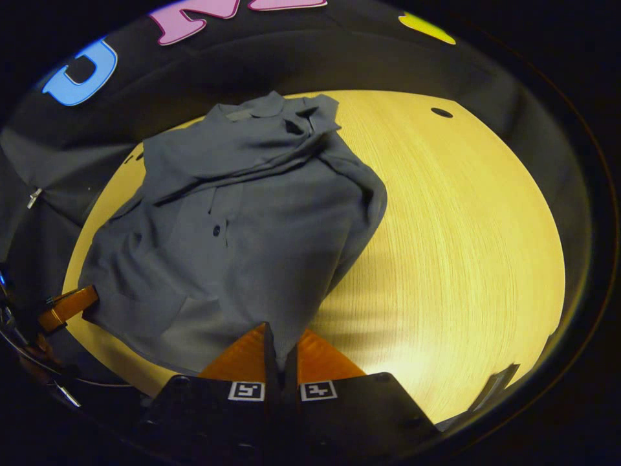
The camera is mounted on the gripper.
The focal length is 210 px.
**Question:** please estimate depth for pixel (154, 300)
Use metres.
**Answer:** 0.188 metres

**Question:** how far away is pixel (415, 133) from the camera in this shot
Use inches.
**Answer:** 11.9 inches

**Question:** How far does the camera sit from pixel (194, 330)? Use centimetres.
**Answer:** 16.6 centimetres

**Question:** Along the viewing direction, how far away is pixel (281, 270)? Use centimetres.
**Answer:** 19.6 centimetres

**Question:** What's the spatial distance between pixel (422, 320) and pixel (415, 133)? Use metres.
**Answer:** 0.336 metres

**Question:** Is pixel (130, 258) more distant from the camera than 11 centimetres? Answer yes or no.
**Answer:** Yes

